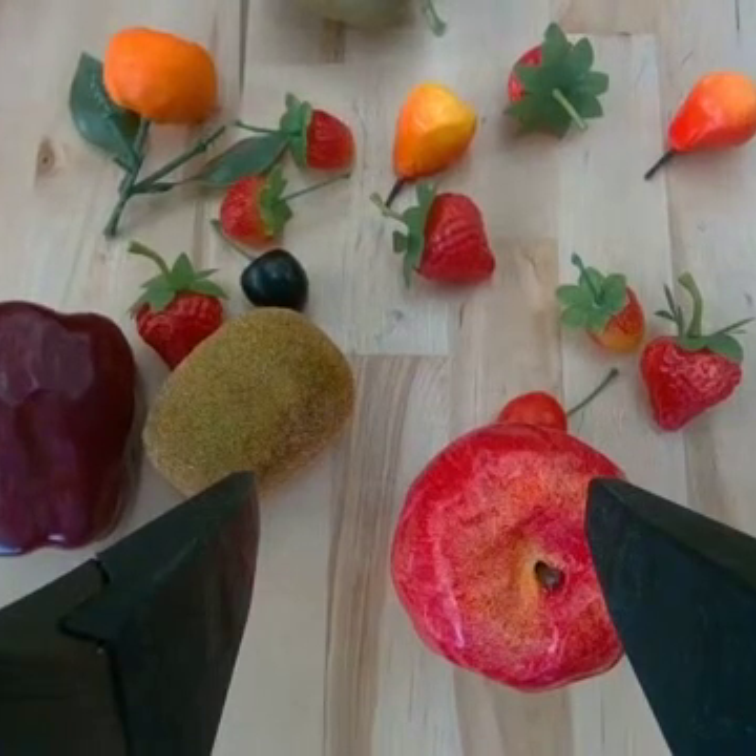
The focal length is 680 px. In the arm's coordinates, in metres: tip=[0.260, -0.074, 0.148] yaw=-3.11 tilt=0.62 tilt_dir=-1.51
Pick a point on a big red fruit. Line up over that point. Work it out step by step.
Big red fruit: at (502, 551)
Spot straight below the gripper: (405, 535)
Error right in the picture ≈ 0.026 m
Error up in the picture ≈ -0.005 m
Picture right, in the arm's axes = (cos(yaw), sin(yaw)) = (cos(-3.11), sin(-3.11)) = (-1.000, -0.032)
Picture up, in the arm's axes = (-sin(yaw), cos(yaw)) = (0.032, -1.000)
Move = error right × picture right + error up × picture up = 0.026 × (-1.000, -0.032) + (-0.005) × (0.032, -1.000) = (-0.026, 0.004) m
New position = tip + move = (0.260, -0.074) + (-0.026, 0.004) = (0.234, -0.070) m
Distance to move = √((-0.026)² + 0.004²) = 0.026 m
Lined up before the move (within 0.02 m)? 0.026 ≥ 0.02, so no
